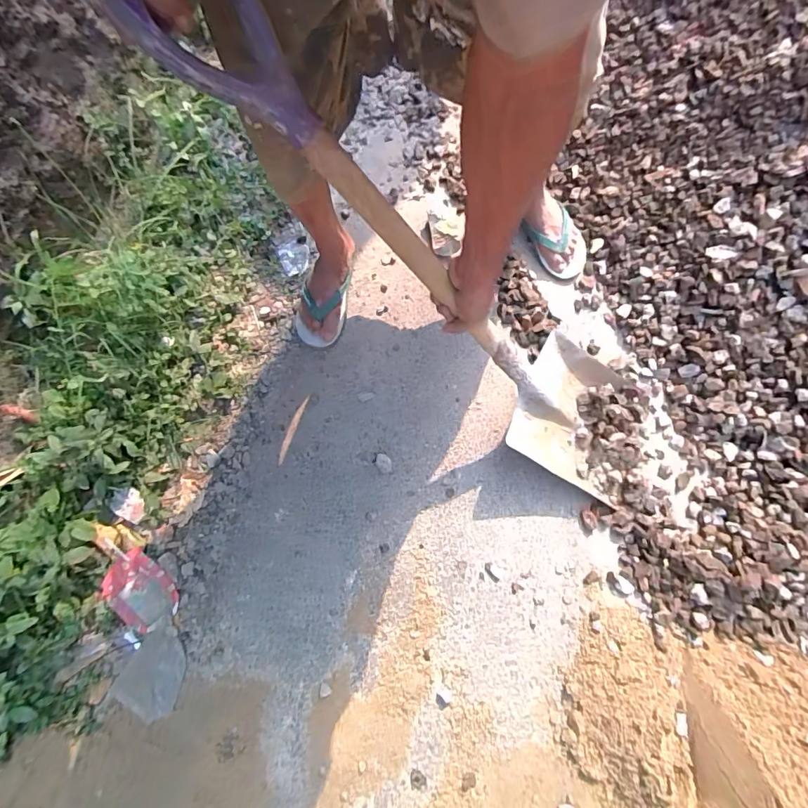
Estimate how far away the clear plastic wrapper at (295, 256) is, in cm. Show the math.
Edge pixels: (292, 240), (292, 277)
Actual size ≈ 8.4 cm
Apparent size = 277 - 240 = 37 px
Focal length ≈ 450 px
Distance from the camera = focal length * actual size / apparent size = 450 * 8.4 / 37 = 102.2 cm
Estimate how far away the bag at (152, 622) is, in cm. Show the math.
Edge pixels: (135, 548), (151, 722)
Actual size ≈ 30.4 cm
Apparent size = sqrt((151 - 135)^2 + (722 - 548)^2) = 175 px
Distance from the camera = focal length * actual size / apparent size = 450 * 30.4 / 175 = 78.2 cm
